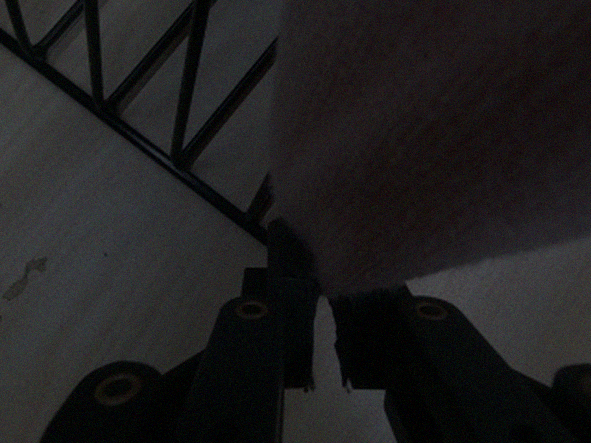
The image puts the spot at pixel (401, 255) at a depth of 6.8 cm.
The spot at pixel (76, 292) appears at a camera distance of 13.4 cm.
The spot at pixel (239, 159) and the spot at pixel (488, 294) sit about 10.2 cm from each other.
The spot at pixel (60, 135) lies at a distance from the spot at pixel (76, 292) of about 5.6 cm.
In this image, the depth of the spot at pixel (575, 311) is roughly 14.8 cm.
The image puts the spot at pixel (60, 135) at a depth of 13.9 cm.
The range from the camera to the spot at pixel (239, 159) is 14.3 cm.
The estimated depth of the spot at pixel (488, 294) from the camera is 14.6 cm.
